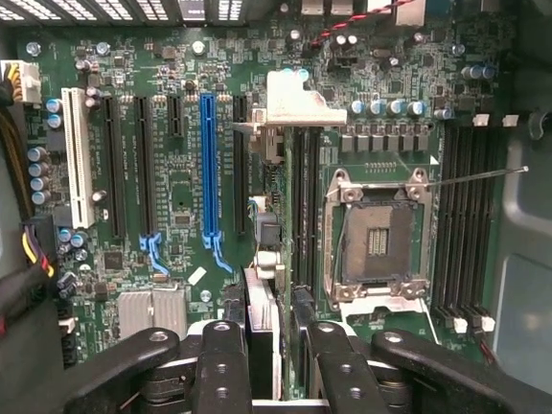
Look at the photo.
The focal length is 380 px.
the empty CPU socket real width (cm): 4.9
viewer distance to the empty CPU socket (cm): 26.4
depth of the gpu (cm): 13.6
